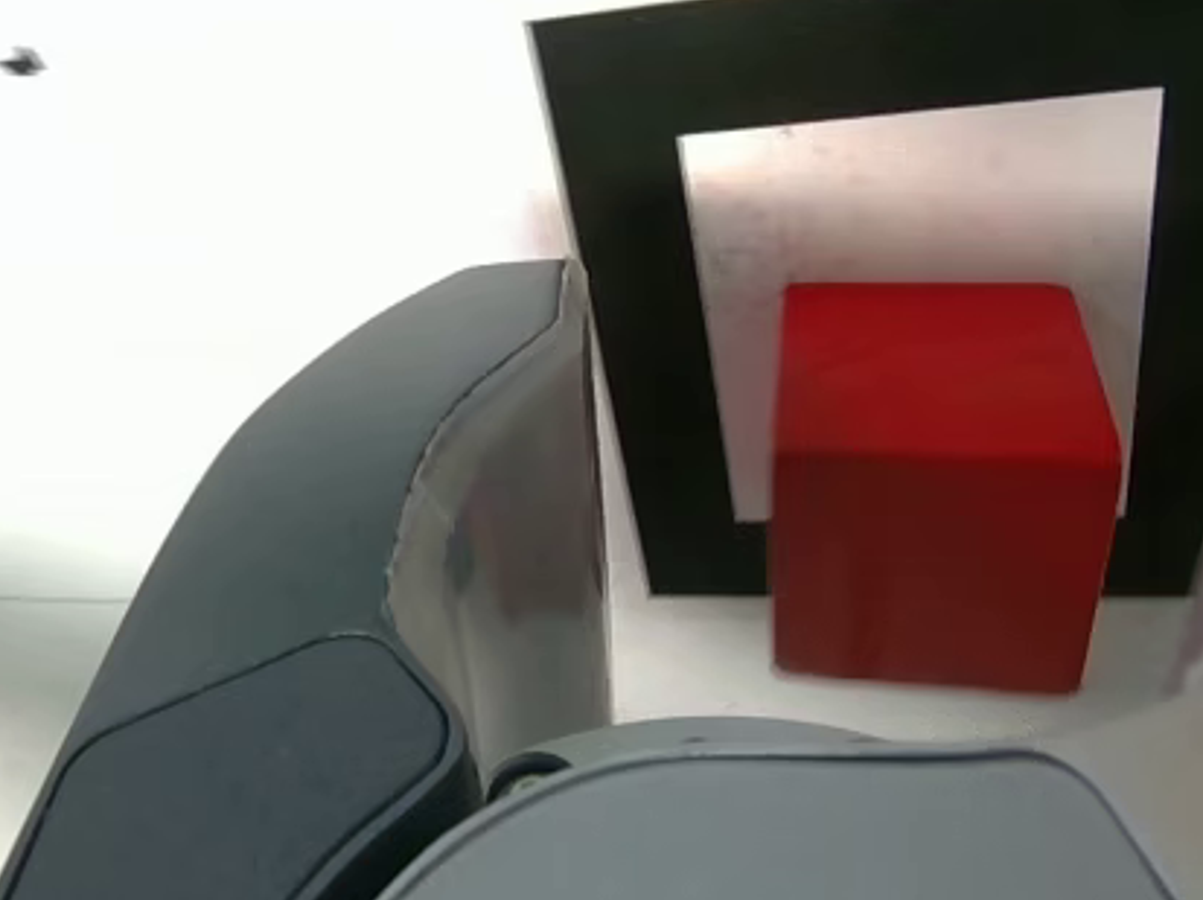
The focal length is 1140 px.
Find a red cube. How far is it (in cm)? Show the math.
Pixel: (945, 435)
Endpoints: (772, 477), (1116, 492)
Apparent size = √((1116 − 772)² + (492 − 477)²) = 344 px
True size ≈ 3.9 cm
Distance from the camera = focal length × true size / apparent size = 1140 × 3.9 / 344 = 12.9 cm
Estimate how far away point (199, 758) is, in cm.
6.8
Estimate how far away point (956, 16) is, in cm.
14.1
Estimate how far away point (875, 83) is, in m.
0.148
